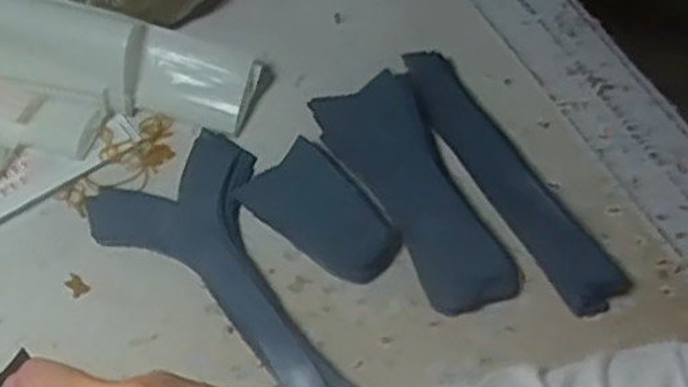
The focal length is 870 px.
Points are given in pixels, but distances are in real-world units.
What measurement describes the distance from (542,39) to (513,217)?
0.151 meters

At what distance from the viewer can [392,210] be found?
0.554 meters

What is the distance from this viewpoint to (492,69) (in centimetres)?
61.7

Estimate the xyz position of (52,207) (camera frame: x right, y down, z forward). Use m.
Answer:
(-0.187, 0.009, 0.546)

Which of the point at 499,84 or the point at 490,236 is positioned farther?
the point at 499,84

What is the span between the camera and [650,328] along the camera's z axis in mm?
533

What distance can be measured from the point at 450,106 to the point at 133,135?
0.213 metres

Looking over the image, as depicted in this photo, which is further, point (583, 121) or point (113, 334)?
point (583, 121)

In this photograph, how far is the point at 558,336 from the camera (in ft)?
1.730

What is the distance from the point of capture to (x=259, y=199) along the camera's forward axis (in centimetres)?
54.8

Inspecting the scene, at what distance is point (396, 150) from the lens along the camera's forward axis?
0.561 meters

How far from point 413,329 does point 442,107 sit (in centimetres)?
15.5

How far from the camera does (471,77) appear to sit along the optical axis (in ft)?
2.008

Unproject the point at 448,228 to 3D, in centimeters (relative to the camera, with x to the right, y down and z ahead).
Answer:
(6.5, 2.1, 54.0)

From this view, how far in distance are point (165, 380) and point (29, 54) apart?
0.308 meters

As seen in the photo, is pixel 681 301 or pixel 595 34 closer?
pixel 681 301

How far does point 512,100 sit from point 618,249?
0.123 m

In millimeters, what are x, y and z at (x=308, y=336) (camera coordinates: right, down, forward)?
(-22, 85, 517)

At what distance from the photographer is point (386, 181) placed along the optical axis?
55.8cm

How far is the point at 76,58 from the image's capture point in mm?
556

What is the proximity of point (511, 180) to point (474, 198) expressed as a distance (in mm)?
27
